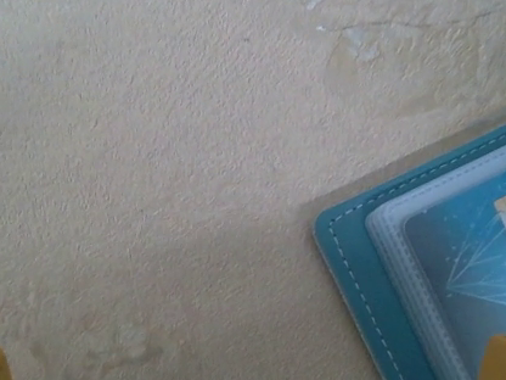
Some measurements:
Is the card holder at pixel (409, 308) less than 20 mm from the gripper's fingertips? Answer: No
